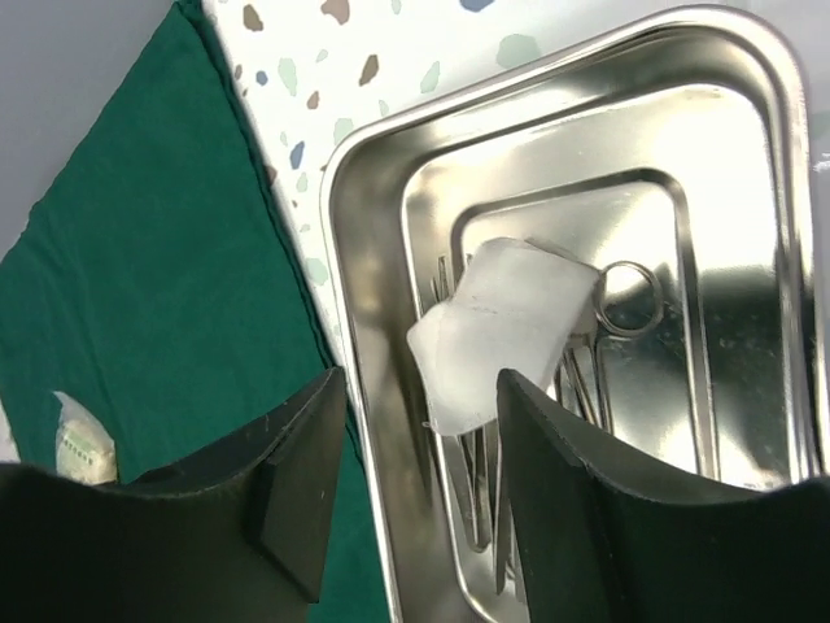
**How far left or right of the fingertips is the small white packet at (84, 447)? Give it in cm. Roughly is fine.**
Left by 30 centimeters

**How far apart sideways are the gripper tips and the green cloth at (153, 295), and in what direction? Give it in cm. Roughly is fine.**
Left by 20 centimeters

**How far forward is the small white packet at (84, 447), measured from the fingertips along where the gripper points? Give it in cm. Roughly is fine.**
~12 centimeters

